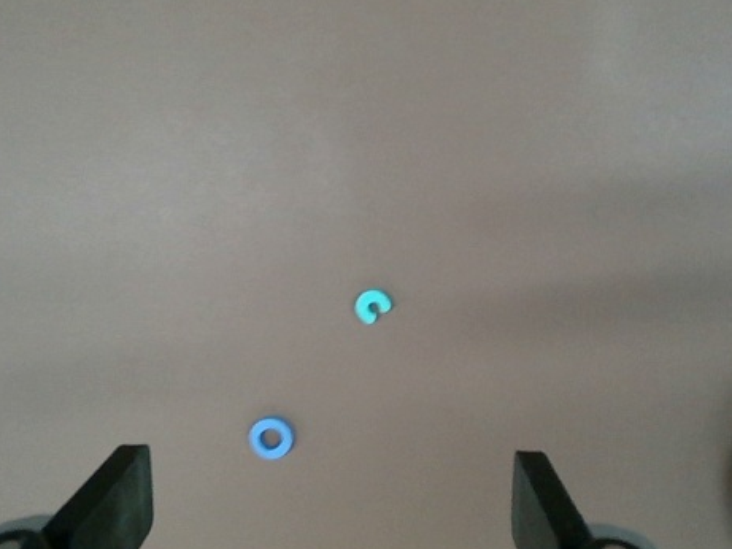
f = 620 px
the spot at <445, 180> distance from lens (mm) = 453
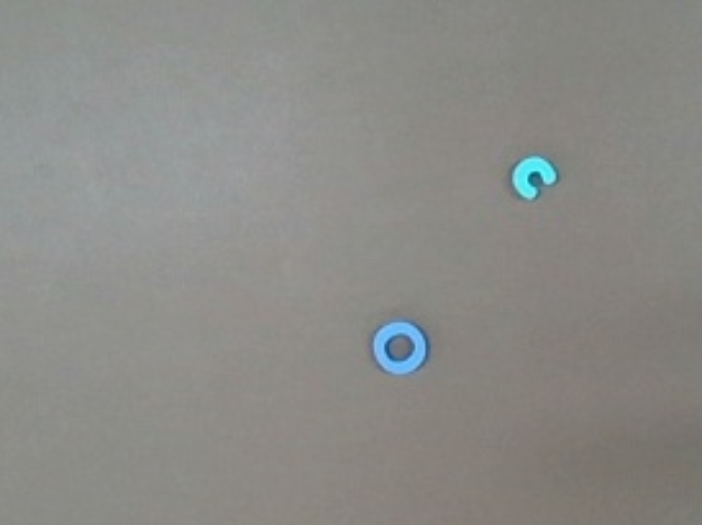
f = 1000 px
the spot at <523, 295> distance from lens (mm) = 613
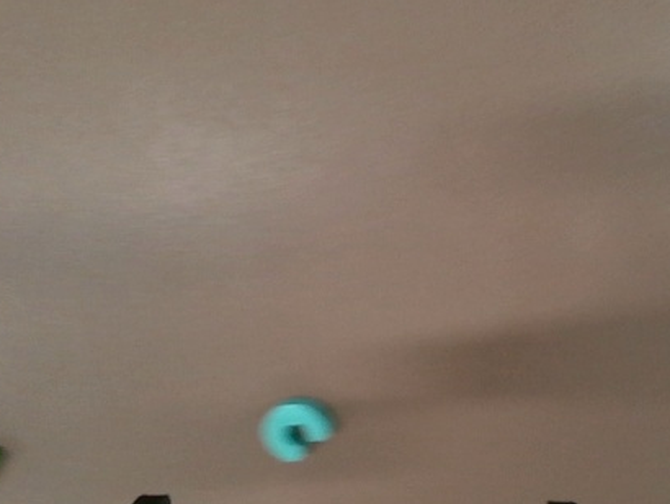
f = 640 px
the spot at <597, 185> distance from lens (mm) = 225
